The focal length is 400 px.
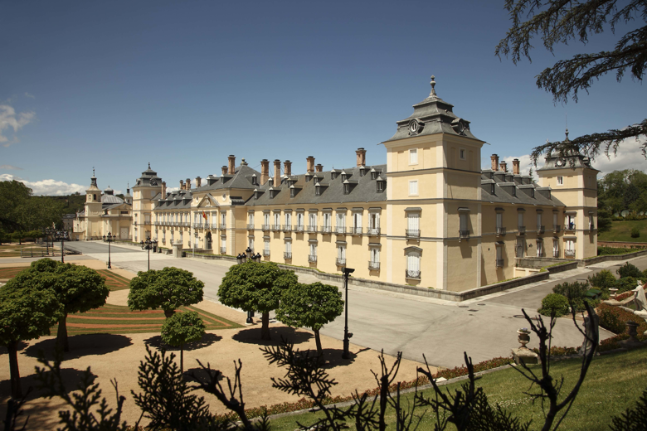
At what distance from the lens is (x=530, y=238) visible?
4134cm

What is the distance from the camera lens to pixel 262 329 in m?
18.7

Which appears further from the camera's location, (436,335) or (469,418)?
(436,335)

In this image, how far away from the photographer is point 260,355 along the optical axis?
16.5 m

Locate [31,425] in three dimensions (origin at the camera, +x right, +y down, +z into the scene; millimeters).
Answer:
(-7768, 5602, 10547)

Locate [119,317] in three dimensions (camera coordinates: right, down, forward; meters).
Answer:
(-11.58, 5.83, 22.52)

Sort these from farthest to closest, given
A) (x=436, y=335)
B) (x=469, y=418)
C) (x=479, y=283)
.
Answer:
(x=479, y=283) → (x=436, y=335) → (x=469, y=418)

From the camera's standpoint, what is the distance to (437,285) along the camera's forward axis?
28.7m

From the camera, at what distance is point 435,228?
2906cm

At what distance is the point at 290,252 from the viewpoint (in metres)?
43.8

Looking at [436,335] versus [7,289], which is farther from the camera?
[436,335]

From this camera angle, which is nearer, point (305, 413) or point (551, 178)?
point (305, 413)

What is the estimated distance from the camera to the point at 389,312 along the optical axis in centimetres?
2378

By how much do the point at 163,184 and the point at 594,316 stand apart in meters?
82.5

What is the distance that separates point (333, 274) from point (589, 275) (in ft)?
78.3

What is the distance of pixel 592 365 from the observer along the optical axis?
11.9m

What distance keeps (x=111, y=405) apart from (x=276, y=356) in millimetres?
11099

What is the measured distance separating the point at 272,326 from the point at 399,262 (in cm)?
1354

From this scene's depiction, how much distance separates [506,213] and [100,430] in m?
39.4

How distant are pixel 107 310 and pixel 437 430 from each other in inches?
1007

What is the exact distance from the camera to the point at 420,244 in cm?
3009

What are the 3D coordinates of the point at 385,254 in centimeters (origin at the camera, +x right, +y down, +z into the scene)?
(520, 325, 3331)

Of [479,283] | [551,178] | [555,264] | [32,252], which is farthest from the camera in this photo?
[32,252]
